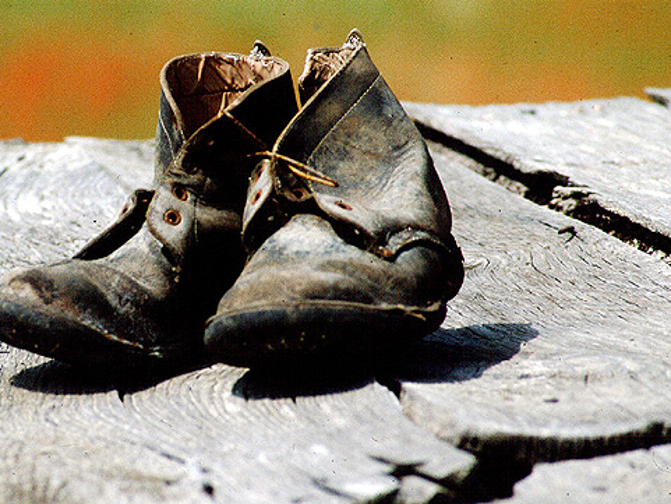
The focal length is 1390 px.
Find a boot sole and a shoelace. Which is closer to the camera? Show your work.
Boot sole: pixel (315, 331), depth ≈ 64.2 cm
Shoelace: pixel (299, 168), depth ≈ 72.8 cm
Comparison: 64.2 < 72.8
Closer to the camera: boot sole
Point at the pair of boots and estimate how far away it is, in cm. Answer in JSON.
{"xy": [254, 228], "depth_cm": 71.7}
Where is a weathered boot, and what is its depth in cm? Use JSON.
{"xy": [339, 226], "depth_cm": 69.6}
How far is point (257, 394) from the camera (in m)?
0.664
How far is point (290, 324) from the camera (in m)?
0.640
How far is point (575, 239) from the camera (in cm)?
88.5
